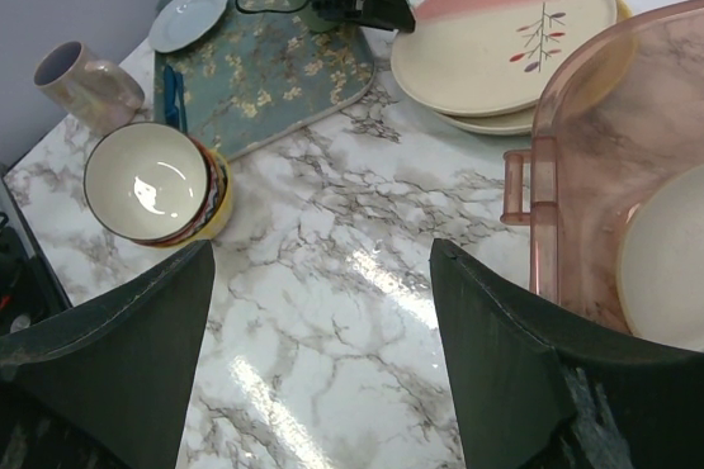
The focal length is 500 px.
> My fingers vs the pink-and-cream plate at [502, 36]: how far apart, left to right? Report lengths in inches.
Right by 7 in.
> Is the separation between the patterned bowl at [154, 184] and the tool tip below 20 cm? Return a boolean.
False
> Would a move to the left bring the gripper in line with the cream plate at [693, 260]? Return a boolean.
False
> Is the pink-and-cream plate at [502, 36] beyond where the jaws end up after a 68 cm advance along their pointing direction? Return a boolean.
False
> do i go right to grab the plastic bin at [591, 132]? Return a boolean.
True
